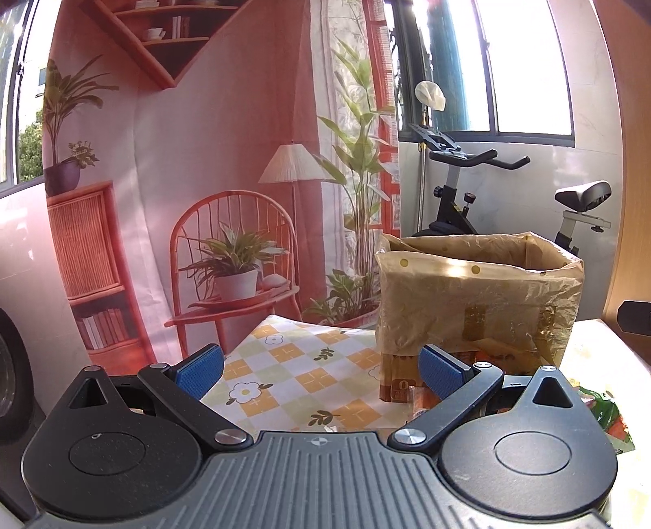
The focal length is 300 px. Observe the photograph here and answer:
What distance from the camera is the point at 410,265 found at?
13.84 inches

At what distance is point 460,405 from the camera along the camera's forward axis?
0.235ft

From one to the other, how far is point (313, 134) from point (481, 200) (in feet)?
3.196

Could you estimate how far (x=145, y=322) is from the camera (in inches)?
30.24

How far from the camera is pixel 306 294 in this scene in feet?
3.487

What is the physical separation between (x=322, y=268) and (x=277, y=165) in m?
0.391

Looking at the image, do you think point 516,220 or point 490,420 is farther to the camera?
point 516,220

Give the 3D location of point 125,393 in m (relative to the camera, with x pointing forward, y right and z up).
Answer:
(0.080, -0.064, -0.039)

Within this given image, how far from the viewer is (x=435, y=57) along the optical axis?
1457 mm

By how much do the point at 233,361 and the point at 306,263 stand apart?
1.723 ft

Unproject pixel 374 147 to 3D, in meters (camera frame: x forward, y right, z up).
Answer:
(1.059, 0.204, 0.478)

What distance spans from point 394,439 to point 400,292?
0.316m

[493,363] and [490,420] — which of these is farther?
[493,363]

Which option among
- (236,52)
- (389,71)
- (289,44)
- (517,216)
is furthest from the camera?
(517,216)

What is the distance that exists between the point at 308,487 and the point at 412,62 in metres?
2.119

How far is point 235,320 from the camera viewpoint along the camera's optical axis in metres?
0.932

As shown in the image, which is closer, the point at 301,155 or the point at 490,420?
the point at 490,420

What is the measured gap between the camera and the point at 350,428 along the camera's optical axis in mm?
391

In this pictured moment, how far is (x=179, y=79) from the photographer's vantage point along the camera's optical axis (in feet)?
2.109

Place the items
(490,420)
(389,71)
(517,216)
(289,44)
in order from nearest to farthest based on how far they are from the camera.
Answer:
(490,420)
(289,44)
(389,71)
(517,216)

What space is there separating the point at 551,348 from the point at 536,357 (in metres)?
0.026

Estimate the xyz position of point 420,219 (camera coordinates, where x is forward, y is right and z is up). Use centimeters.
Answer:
(166.2, 57.3, 31.9)

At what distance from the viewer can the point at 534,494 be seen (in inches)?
1.35
